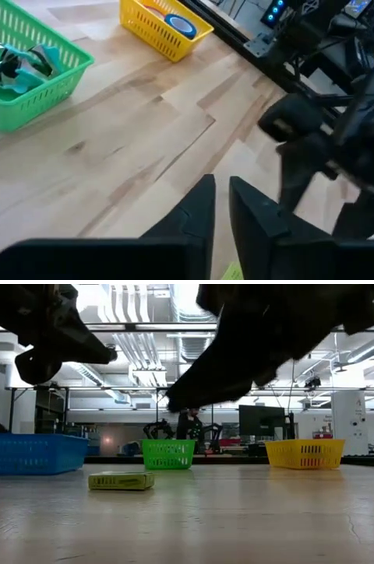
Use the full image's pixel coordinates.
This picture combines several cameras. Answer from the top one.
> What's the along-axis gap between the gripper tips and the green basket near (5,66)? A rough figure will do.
20 centimetres.
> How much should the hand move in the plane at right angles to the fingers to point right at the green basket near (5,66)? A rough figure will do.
Left 23 centimetres, up 4 centimetres.
